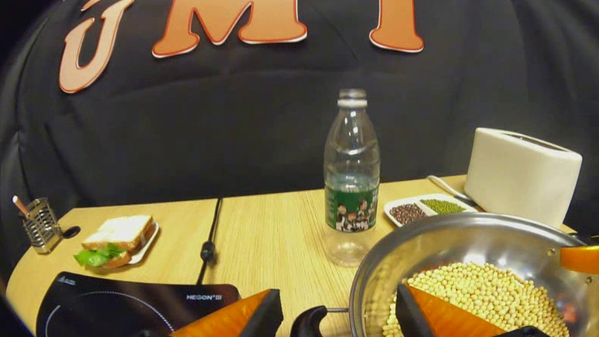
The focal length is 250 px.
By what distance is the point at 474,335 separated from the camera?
59mm

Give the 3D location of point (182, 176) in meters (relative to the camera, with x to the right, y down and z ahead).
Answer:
(-0.291, 0.017, 0.552)

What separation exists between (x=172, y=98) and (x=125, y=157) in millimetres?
217

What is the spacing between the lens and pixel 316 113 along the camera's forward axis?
560mm

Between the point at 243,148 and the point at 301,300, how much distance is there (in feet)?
1.357

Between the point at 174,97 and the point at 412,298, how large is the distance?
590mm

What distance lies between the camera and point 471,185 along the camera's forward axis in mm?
422

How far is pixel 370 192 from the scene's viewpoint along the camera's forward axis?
0.793ft

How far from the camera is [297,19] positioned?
472mm

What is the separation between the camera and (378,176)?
0.804 ft

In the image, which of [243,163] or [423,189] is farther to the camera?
[243,163]

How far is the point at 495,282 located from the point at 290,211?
14.05 inches

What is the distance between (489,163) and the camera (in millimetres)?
359

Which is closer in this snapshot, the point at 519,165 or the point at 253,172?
the point at 519,165

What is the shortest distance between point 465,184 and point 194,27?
0.747 meters

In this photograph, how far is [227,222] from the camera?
40.8 cm

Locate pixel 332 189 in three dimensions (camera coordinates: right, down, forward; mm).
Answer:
(35, 25, 253)

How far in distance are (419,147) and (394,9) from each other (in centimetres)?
46.0

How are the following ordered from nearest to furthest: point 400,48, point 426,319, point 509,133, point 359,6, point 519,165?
point 426,319
point 519,165
point 509,133
point 359,6
point 400,48

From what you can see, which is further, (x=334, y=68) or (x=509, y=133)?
(x=334, y=68)

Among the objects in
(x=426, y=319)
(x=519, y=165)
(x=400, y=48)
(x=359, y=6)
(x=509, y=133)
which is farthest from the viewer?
(x=400, y=48)

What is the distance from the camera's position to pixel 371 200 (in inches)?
9.65

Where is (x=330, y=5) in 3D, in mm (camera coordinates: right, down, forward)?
(56, -456, 469)
